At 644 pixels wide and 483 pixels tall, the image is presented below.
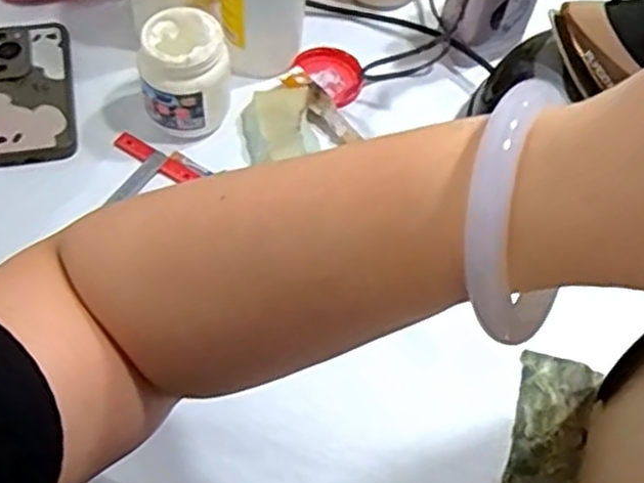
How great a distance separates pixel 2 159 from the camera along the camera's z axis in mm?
623

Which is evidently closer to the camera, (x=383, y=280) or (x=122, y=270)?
(x=383, y=280)

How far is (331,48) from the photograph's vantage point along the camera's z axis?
725 millimetres

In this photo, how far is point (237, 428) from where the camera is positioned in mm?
512

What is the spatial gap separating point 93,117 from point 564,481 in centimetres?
49.7

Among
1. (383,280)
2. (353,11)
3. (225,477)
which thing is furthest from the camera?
(353,11)

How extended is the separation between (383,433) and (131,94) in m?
0.39

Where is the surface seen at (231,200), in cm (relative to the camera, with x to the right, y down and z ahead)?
(-3.6, -1.7, 28.8)

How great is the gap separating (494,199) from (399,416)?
1.146ft

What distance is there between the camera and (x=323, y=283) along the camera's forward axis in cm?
25.5

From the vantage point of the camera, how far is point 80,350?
0.31 metres

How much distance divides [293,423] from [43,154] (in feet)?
1.07

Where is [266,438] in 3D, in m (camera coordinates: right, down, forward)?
(-0.039, 0.140, 0.513)

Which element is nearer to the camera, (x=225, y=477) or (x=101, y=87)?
(x=225, y=477)

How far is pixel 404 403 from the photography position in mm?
537

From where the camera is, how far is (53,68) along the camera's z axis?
674 mm

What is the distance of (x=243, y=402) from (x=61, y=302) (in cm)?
22.7

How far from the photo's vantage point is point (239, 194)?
0.945 feet

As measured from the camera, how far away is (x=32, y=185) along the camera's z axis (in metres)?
0.62

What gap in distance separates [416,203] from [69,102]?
0.52 metres

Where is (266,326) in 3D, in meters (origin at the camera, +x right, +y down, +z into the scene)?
(-0.022, 0.033, 0.282)

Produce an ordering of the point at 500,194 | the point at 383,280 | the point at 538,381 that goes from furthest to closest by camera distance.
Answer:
the point at 538,381 → the point at 383,280 → the point at 500,194

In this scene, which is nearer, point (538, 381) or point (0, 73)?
point (538, 381)
